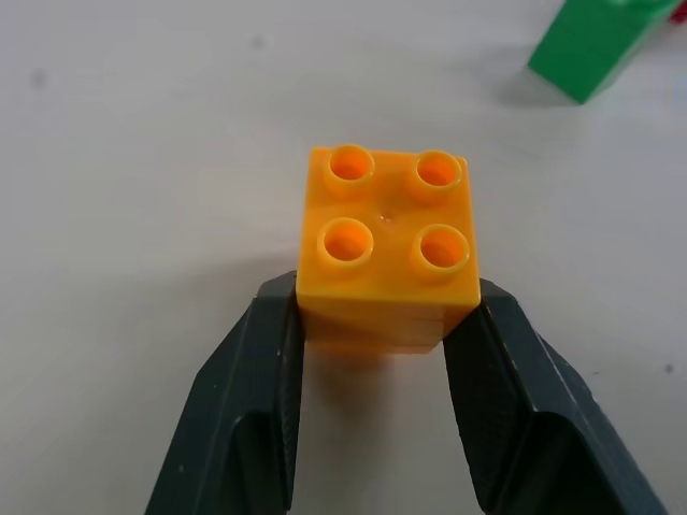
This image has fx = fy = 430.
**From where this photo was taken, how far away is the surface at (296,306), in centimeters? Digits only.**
8.1

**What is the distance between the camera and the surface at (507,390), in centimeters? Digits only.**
6.2

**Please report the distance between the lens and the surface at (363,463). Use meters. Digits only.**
0.084

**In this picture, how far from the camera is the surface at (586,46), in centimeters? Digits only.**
16.1

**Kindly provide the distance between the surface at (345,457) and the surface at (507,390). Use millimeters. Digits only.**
39

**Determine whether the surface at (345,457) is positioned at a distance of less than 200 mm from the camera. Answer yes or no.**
Yes.

